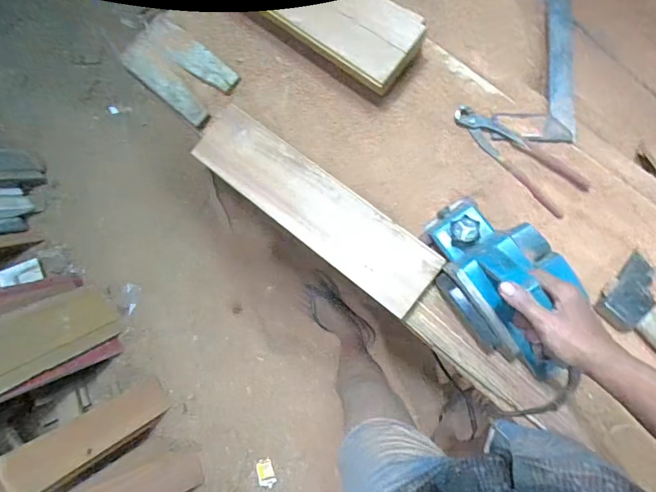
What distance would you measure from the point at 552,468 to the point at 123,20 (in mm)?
1700

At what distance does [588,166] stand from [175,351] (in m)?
1.215

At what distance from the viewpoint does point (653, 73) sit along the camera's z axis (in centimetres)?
80.5

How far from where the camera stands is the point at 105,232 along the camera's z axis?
4.394 ft

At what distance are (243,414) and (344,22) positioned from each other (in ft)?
3.749

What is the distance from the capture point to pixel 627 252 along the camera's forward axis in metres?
0.638

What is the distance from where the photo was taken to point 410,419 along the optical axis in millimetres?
1270

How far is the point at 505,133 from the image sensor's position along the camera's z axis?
2.224 feet

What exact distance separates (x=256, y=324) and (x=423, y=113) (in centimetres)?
88.8

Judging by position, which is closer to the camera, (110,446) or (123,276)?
(110,446)

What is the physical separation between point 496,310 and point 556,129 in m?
0.309

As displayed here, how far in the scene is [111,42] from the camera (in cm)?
146.7

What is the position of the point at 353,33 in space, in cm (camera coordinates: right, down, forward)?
(4.0, -32.7, 67.3)

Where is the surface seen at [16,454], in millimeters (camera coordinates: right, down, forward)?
(-748, 504, 1074)

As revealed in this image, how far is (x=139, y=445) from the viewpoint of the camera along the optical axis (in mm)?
1294

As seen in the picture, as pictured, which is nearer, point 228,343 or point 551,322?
point 551,322

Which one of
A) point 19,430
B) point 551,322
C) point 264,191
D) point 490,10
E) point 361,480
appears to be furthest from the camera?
point 19,430

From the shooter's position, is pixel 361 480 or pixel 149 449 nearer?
pixel 361 480

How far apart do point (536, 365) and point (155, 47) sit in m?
0.809

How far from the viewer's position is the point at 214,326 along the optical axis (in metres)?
1.381

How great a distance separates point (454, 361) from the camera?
66.2 cm

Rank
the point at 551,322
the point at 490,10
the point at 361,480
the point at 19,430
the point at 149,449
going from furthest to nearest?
1. the point at 149,449
2. the point at 19,430
3. the point at 490,10
4. the point at 361,480
5. the point at 551,322

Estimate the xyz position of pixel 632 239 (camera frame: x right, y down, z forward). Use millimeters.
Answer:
(452, -10, 638)
